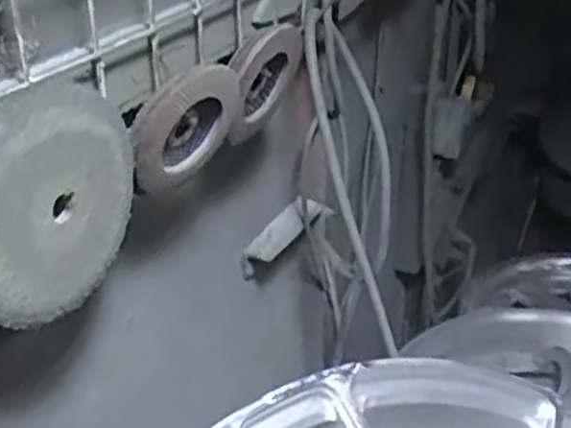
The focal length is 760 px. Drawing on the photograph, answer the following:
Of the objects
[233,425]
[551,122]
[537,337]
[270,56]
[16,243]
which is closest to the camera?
[233,425]

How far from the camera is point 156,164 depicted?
1.543ft

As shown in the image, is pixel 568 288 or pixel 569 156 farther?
pixel 569 156

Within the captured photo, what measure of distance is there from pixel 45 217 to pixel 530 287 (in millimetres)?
1210

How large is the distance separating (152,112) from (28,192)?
93 millimetres

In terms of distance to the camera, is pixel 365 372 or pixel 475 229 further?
pixel 475 229

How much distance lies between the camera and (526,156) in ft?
5.804

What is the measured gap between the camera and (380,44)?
42.32 inches

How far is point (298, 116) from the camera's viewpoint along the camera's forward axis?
74.7 cm

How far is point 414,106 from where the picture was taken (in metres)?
1.205

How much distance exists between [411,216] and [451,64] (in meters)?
0.264

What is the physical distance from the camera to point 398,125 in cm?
121.8

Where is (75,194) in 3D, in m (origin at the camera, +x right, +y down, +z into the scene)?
(-0.114, -0.011, 0.412)

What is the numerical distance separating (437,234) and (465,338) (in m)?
0.379

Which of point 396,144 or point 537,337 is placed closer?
point 537,337

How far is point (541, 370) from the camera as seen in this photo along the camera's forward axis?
1.116 m

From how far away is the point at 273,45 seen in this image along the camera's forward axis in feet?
1.767

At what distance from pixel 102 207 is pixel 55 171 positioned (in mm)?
45

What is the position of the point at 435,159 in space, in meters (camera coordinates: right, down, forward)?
(0.246, -0.089, 1.260)

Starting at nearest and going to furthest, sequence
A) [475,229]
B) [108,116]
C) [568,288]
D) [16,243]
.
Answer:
[16,243] → [108,116] → [568,288] → [475,229]

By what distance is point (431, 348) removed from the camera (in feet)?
3.458

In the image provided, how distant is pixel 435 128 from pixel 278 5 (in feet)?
2.224

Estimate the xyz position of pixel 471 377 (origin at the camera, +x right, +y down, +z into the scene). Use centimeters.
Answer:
(10.6, 9.3, 43.6)
